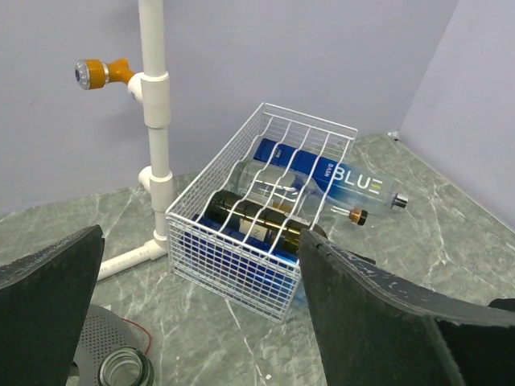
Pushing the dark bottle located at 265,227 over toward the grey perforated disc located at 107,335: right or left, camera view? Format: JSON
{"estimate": "left"}
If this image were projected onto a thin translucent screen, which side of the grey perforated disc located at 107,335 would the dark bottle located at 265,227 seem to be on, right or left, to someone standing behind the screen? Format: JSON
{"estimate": "left"}
